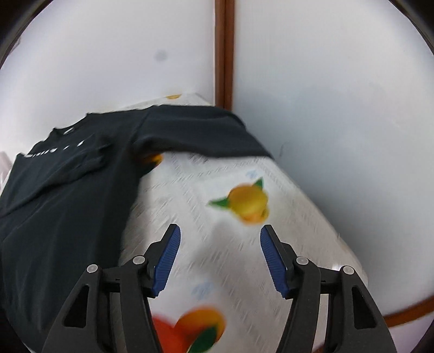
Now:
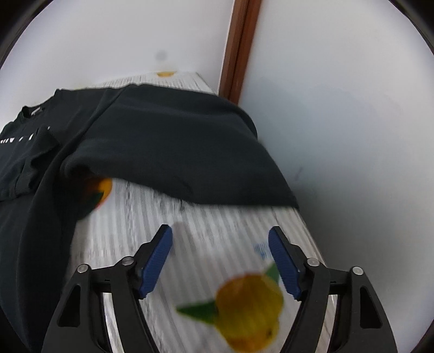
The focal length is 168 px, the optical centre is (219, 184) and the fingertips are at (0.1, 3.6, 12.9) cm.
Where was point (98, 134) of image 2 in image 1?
[145, 133]
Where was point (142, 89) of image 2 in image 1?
[163, 108]
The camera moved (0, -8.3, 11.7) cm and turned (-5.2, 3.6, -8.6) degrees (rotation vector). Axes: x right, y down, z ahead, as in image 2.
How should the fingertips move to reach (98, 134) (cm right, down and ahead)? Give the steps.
Match in image 1: (145, 133)
Lens distortion: too large to triangulate
Depth ≈ 14.8 cm
Right of the camera ≈ -13.7 cm
Down from the camera ≈ -5.8 cm
From the fingertips = (right, down, depth) - fingertips = (-13.7, -5.8, 14.8) - (0.1, 3.6, 12.9) = (-13.8, -9.4, 1.9) cm
Between the fingers? no
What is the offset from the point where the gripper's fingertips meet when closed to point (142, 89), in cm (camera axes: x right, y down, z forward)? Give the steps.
Match in image 1: (163, 108)
Lens distortion: too large to triangulate
Depth ≈ 21.1 cm
Right of the camera ≈ -12.0 cm
Down from the camera ≈ -14.9 cm
From the fingertips = (right, down, depth) - fingertips = (-12.0, -14.9, 21.1) - (0.1, 3.6, 12.9) = (-12.1, -18.5, 8.2) cm
Between the fingers? no
